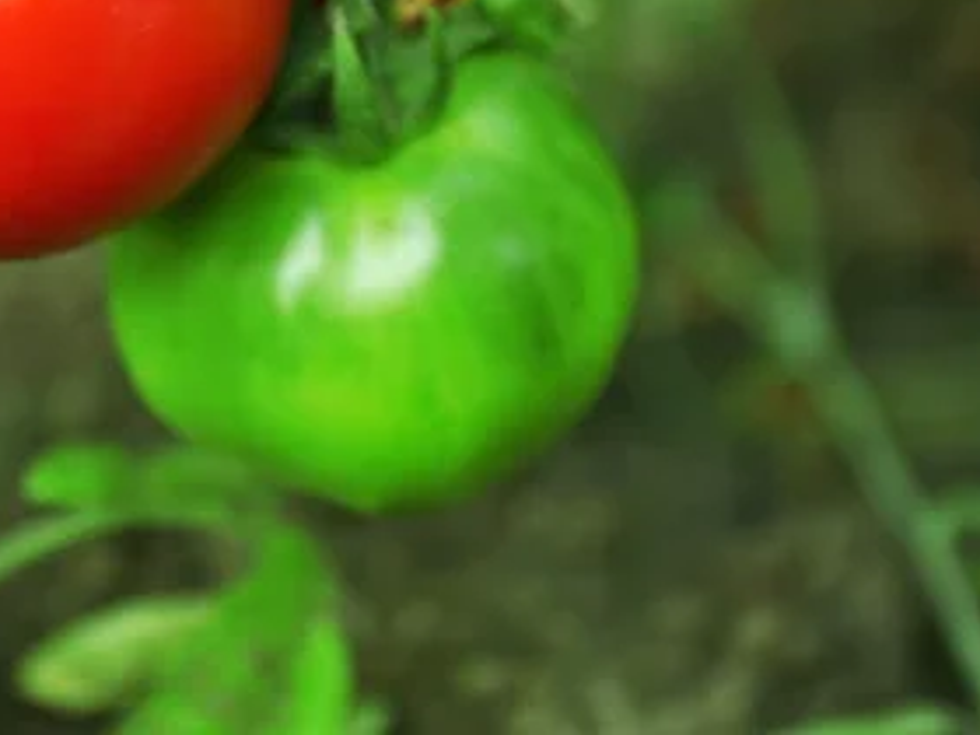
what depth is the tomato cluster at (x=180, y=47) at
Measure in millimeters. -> 388 millimeters.
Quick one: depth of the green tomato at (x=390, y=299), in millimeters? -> The green tomato at (x=390, y=299) sits about 421 millimeters away.
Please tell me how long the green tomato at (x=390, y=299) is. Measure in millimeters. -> My estimate is 64 millimeters.
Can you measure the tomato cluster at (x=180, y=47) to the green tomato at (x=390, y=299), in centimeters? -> Roughly 5 centimeters in a straight line.
